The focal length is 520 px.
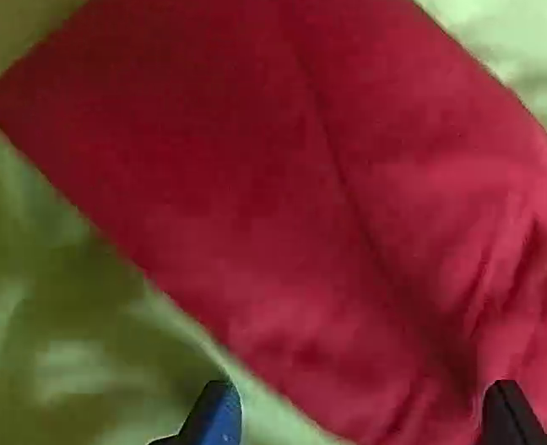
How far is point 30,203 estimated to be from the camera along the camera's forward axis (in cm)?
12.7

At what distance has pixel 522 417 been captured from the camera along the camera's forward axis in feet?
0.281

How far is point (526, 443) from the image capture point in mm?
79

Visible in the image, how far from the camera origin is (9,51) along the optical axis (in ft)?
0.438

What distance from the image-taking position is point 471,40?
223 mm

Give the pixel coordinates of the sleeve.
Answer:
(352,210)

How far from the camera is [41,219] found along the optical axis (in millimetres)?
128

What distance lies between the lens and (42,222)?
127mm

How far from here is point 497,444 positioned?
9.0cm
